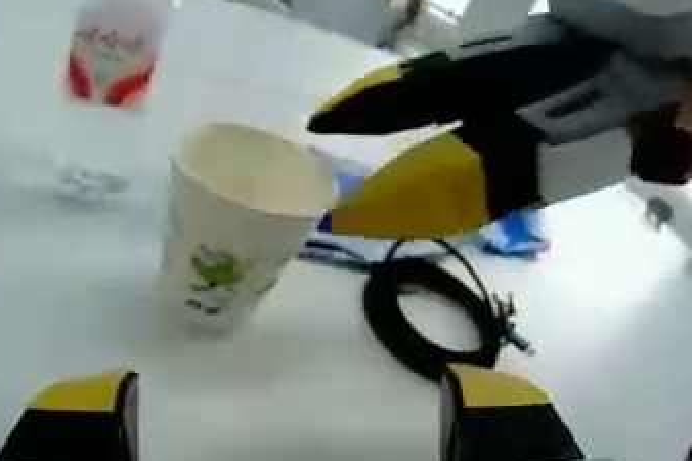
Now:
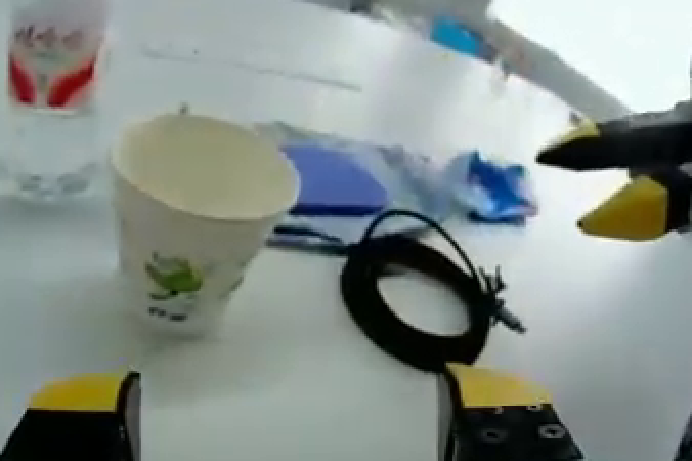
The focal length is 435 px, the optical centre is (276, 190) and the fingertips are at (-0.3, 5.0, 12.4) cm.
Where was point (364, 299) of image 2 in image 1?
[384, 312]
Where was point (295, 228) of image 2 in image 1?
[324, 243]
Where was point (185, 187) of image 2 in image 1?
[239, 182]
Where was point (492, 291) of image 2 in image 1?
[503, 315]
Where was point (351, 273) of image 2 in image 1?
[372, 288]
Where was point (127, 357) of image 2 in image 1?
[155, 350]
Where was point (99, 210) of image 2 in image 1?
[139, 210]
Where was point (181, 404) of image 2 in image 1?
[207, 398]
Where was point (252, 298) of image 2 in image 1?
[279, 302]
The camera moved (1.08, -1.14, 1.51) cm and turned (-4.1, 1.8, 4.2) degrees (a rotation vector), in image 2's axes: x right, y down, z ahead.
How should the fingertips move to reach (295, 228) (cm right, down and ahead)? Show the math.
Same point in image 1: (324, 243)
Lens distortion: small
Without the rotation = (324, 243) rotated by (4.1, -1.8, -4.2) degrees = (313, 208)
Disparity in y = 208 - 228 = -20 px
Pixels from centre = 208 - 190 = 18 px
Depth = (focal length * move down - pixels from centre * move ahead) / disparity = (435 * (-1.14) - 18 * 1.51) / (-20) = (-495.9 - 27.18) / (-20) = -523.08 / (-20) = 26.2 cm
Right of the camera = (x - centre x) * depth / focal length = (295 - 276) * 26.2 / 435 = 1.1 cm
Down from the camera = (y - centre y) * depth / focal length = (228 - 190) * 26.2 / 435 = 2.3 cm
Offset = (right, down, depth) - fingertips = (1.1, 2.3, 26.2) - (-0.3, 5.0, 12.4) = (1.4, -2.7, 13.8) cm
Between the fingers? no
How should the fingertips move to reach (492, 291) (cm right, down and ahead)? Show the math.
Same point in image 1: (503, 315)
Lens distortion: too large to triangulate
Estimated depth ≈ 26.6 cm
Right of the camera ≈ 14.7 cm
Down from the camera ≈ 7.0 cm
Offset = (right, down, depth) - fingertips = (14.7, 7.0, 26.6) - (-0.3, 5.0, 12.4) = (15.0, 2.0, 14.2) cm
Between the fingers? no
